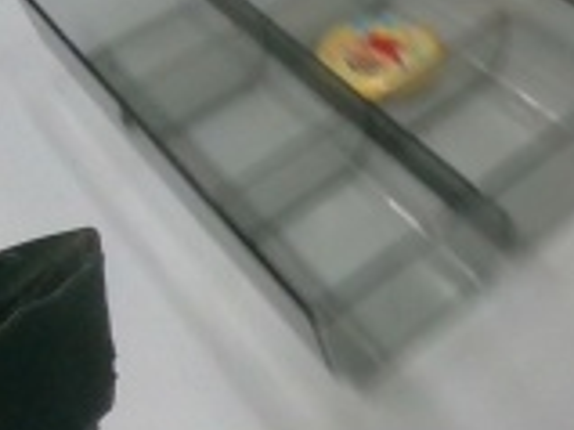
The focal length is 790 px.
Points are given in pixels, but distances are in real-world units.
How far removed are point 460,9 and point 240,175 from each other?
102 millimetres

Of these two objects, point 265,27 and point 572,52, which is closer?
point 572,52

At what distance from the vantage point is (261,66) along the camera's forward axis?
0.28 meters

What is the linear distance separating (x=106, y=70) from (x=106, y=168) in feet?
0.16

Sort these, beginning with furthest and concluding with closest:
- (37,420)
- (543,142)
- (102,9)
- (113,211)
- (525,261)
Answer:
(102,9)
(113,211)
(525,261)
(543,142)
(37,420)

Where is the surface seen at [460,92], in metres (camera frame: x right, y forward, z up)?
(0.060, 0.264, 0.042)

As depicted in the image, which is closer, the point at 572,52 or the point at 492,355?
the point at 492,355

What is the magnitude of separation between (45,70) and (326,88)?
0.406 feet

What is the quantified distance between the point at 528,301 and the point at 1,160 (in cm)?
19.0

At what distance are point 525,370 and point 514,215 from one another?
0.04 m

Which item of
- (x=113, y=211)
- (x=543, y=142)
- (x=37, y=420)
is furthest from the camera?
(x=113, y=211)

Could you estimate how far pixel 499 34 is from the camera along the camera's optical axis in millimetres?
257

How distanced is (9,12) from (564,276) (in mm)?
258

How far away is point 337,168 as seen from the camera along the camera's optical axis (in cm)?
25.5

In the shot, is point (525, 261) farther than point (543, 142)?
Yes

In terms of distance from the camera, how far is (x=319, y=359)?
220 millimetres

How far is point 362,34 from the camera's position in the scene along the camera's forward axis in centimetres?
29.2

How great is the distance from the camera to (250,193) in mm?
257

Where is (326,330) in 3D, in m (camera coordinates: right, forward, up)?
(0.010, 0.183, -0.027)

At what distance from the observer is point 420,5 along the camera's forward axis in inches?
11.57

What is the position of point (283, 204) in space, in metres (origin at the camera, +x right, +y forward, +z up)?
(0.000, 0.252, 0.003)

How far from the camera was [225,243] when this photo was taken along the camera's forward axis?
0.818 feet

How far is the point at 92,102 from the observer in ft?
1.00
